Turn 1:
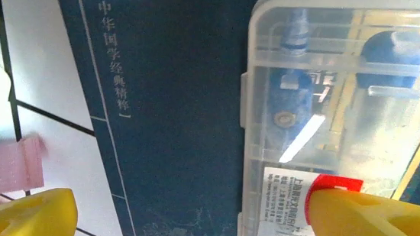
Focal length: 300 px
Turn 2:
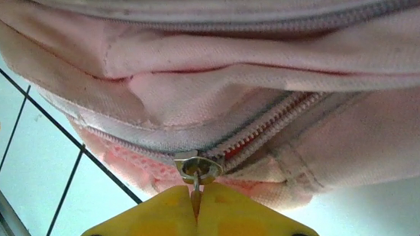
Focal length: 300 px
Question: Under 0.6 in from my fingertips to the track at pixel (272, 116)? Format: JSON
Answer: {"estimate": false}

